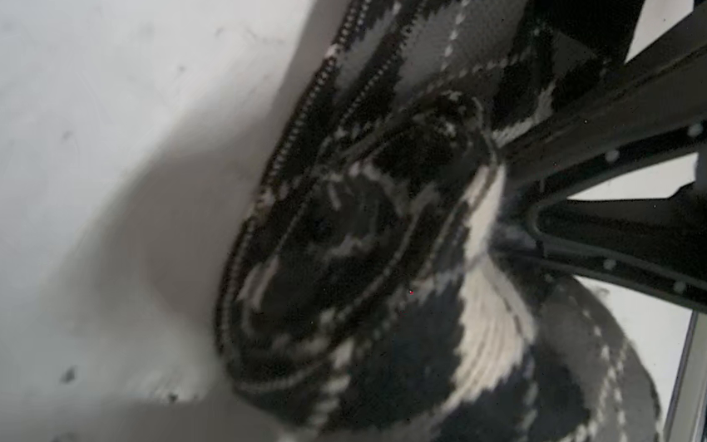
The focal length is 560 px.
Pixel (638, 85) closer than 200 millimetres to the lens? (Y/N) Y.
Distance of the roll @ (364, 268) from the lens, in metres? 0.085 metres.
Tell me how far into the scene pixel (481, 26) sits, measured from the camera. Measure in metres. 0.115 metres.
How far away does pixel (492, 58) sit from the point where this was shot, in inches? 4.8 inches.
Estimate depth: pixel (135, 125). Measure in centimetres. 8.8 centimetres.
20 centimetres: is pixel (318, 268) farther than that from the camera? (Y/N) N.
